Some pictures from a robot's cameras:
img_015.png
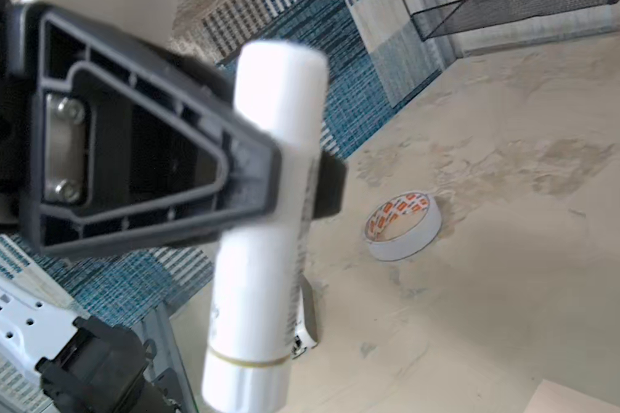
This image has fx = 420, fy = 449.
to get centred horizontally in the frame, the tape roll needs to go left.
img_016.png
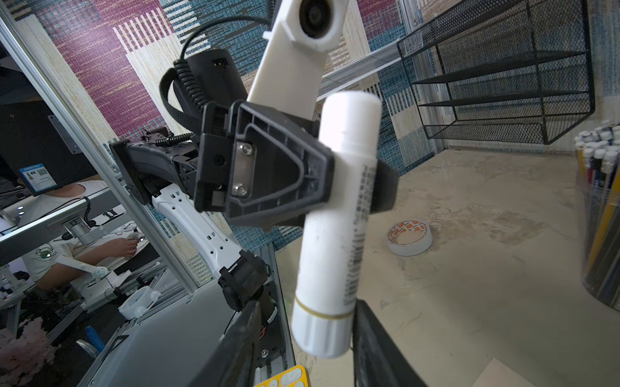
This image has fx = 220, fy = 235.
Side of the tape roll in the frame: right.
